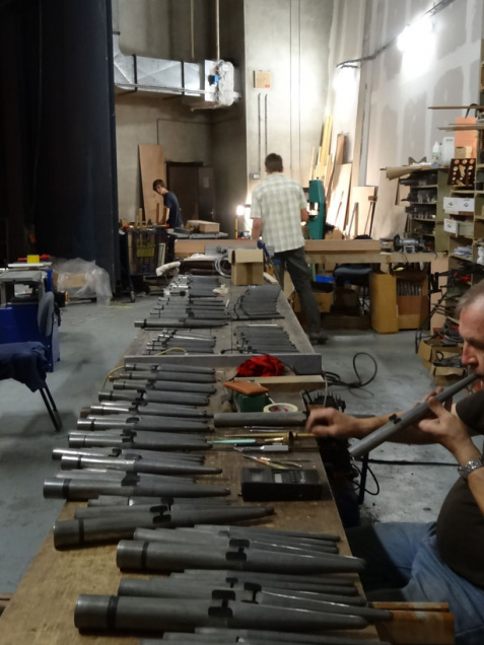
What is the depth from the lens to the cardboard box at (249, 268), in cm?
466.4
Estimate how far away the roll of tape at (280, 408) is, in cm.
203.9
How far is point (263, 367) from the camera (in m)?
2.412
